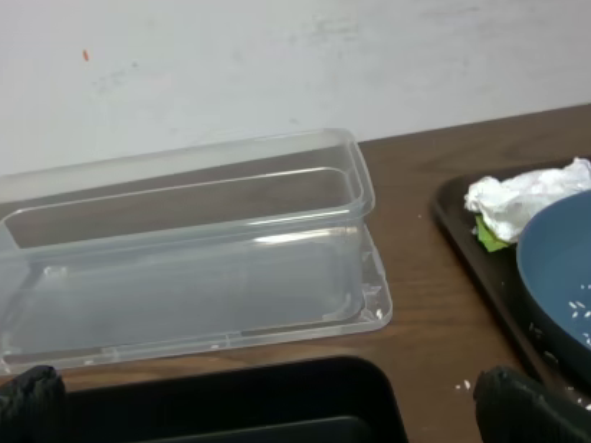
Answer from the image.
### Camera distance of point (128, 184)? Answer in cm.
Looks like 39.7 centimeters.

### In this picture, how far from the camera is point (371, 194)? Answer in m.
The depth is 0.286 meters.

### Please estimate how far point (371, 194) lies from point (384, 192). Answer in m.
Close to 0.215 meters.

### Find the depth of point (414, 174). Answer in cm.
Estimated at 52.0 centimeters.

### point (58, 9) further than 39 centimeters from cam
Yes

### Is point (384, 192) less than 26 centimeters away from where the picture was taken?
No

